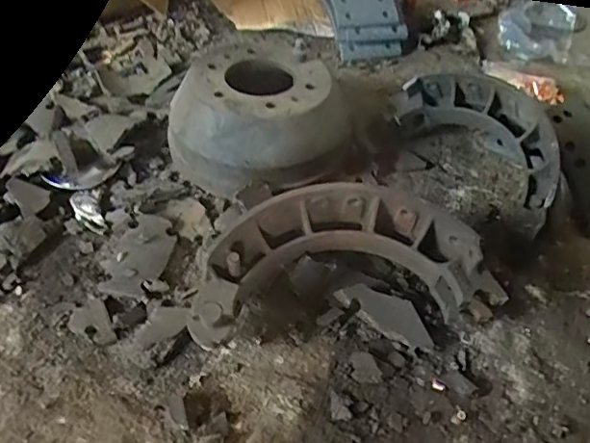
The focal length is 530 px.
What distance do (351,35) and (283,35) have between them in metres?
0.178

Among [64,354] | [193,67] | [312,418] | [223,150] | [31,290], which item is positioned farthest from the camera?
[193,67]

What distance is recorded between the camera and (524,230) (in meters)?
0.744

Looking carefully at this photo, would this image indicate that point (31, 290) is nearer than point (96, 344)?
No

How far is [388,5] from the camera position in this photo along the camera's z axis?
133.0 cm

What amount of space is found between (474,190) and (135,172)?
57.0 cm

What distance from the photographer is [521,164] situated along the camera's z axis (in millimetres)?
906

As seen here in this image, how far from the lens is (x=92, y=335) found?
66.3 cm

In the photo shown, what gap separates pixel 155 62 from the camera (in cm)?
116.4

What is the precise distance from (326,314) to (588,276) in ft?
1.262

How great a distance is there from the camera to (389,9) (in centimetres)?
132.9

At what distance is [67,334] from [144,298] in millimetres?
102

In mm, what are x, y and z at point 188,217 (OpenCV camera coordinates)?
(-162, -7, 809)

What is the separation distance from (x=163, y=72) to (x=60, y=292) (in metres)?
0.568

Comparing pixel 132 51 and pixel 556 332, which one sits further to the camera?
pixel 132 51

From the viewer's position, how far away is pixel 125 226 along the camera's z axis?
31.40 inches

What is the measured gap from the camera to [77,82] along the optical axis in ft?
3.544

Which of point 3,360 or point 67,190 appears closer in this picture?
point 3,360

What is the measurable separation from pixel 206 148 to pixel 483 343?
47.8 cm

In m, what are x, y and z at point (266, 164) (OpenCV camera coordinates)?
(-0.043, -0.085, 0.793)

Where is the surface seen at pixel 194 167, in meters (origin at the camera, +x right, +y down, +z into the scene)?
(-0.159, -0.086, 0.849)

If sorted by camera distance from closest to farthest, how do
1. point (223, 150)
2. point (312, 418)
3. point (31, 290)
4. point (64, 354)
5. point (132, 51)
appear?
point (312, 418) → point (64, 354) → point (31, 290) → point (223, 150) → point (132, 51)

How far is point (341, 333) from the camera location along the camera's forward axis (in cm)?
66.8
